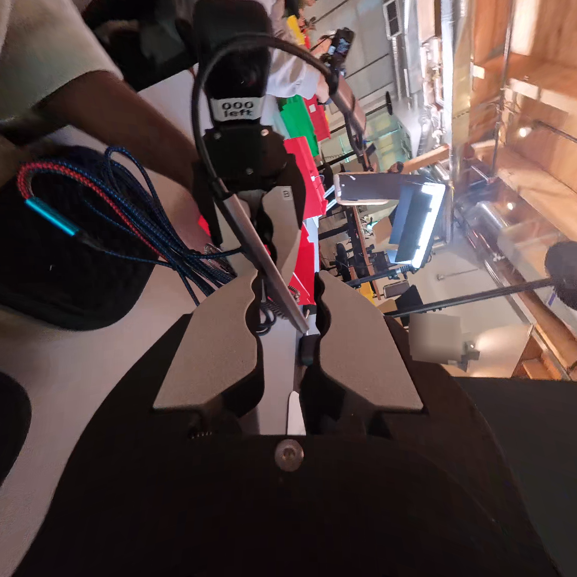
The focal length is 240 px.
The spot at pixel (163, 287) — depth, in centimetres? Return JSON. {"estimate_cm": 30.8}
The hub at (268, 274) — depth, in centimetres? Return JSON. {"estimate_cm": 15.1}
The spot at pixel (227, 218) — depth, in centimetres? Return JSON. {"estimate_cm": 13.6}
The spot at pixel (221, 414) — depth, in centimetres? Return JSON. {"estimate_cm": 6.2}
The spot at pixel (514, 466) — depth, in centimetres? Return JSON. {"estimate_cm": 40.4}
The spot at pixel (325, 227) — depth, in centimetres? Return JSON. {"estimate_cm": 477.4}
